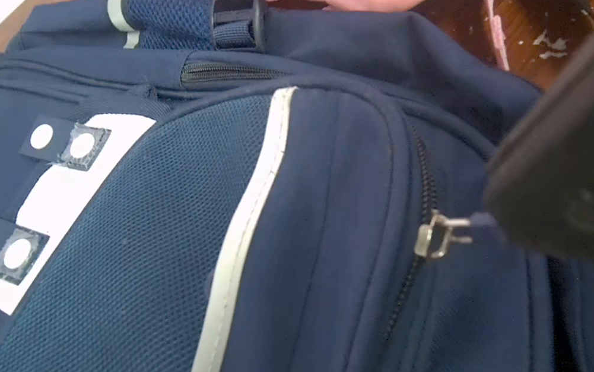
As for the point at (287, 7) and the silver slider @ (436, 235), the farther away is the point at (287, 7).
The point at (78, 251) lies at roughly 14.7 cm from the camera.
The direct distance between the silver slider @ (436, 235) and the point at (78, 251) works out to 12.1 cm.
